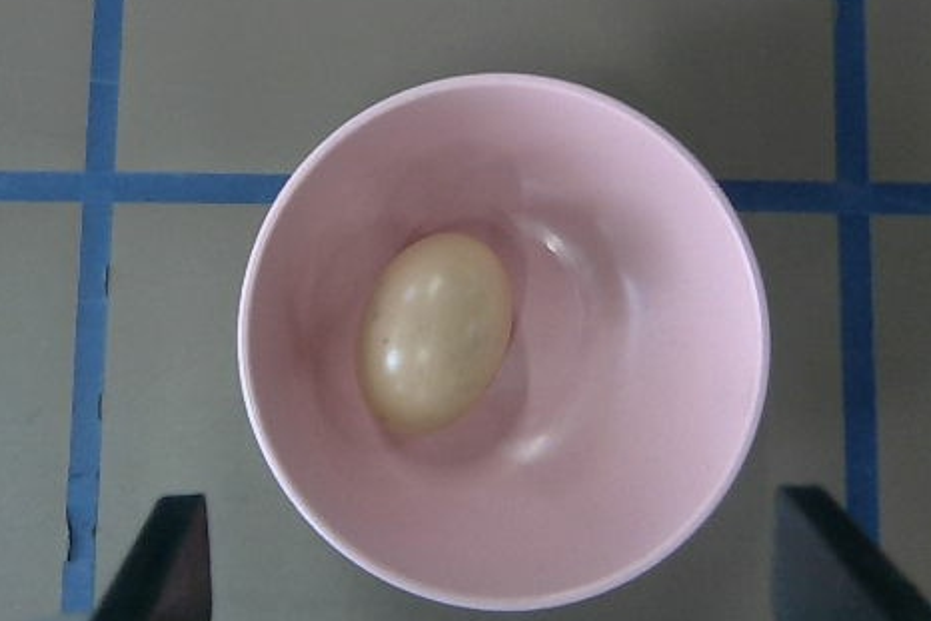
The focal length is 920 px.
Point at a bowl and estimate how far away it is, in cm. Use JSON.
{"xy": [608, 438], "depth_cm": 26.7}
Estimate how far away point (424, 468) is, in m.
0.267
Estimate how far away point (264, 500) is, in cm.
29.1
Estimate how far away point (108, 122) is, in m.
0.302
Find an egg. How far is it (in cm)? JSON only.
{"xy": [438, 312], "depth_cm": 27.1}
